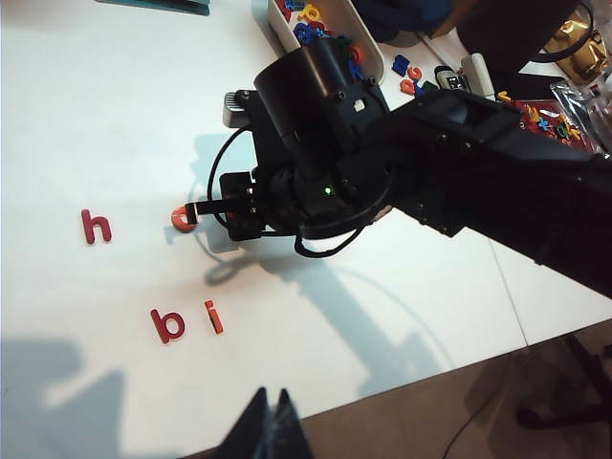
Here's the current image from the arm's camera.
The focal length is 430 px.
Question: lateral delta fingertips to the red letter near (166, 335)
Reply in plain English.
Answer: 4.9 inches left, more or less.

Question: Tell me how far into the scene the red letter near (166, 335) sits, measured from the camera. Reply in plain English.
Answer: Estimated at 15.3 inches.

